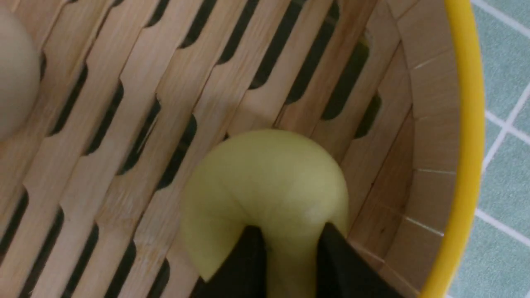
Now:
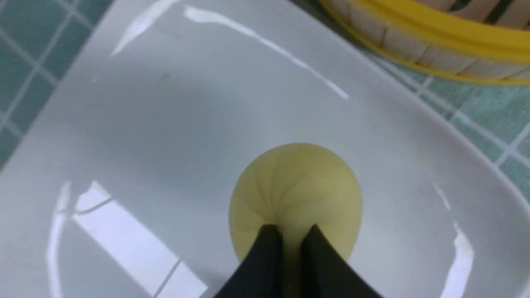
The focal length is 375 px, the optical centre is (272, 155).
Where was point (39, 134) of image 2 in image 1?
out of view
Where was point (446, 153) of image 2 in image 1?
out of view
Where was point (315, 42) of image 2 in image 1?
out of view
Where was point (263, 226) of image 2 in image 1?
on the gripper
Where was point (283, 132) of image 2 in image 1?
out of view
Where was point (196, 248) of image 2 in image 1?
out of view
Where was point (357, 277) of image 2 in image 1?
on the gripper
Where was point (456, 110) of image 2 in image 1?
out of view
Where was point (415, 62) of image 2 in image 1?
out of view
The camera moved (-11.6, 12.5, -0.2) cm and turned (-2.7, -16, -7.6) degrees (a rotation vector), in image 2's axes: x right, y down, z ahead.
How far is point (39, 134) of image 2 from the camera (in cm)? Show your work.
Same point in image 1: out of view, so can't triangulate
Depth: about 23.8 cm
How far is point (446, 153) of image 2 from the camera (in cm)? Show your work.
Same point in image 1: out of view, so can't triangulate
Depth: about 17.5 cm
